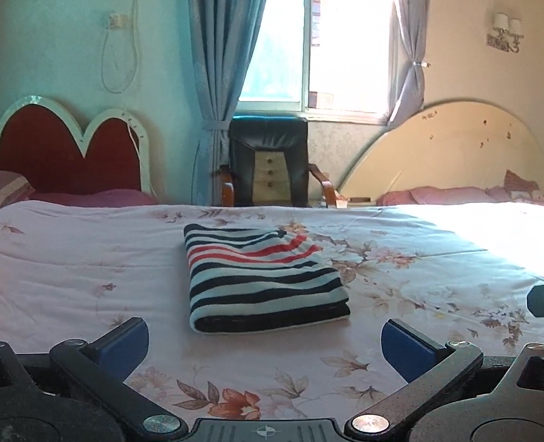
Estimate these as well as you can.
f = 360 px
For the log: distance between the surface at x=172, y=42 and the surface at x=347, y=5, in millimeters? 1043 mm.
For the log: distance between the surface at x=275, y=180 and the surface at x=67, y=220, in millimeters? 1321 mm.
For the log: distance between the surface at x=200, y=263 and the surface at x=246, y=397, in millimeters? 234 mm.
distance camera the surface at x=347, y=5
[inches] 72.0 in.
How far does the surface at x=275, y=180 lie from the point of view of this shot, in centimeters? 194.7 cm.
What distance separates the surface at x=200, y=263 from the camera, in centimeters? 52.7 cm.
